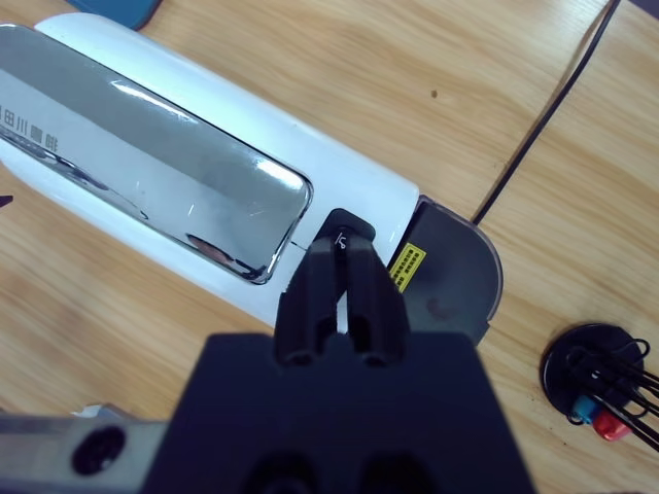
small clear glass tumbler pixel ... small clear glass tumbler not found
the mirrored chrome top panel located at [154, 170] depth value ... 0.125m
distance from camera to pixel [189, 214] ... 0.126m
